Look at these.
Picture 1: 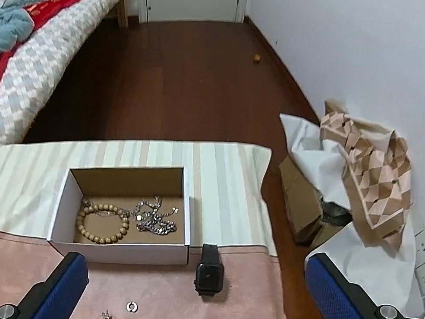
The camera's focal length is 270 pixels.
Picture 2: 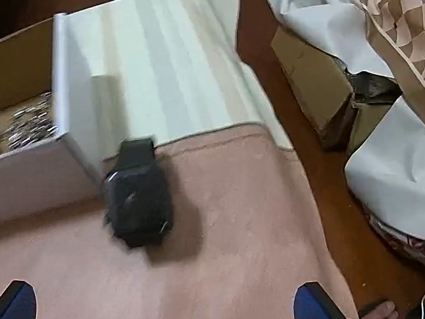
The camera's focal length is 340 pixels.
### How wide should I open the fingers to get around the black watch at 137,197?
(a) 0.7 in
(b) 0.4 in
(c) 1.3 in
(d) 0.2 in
(c) 1.3 in

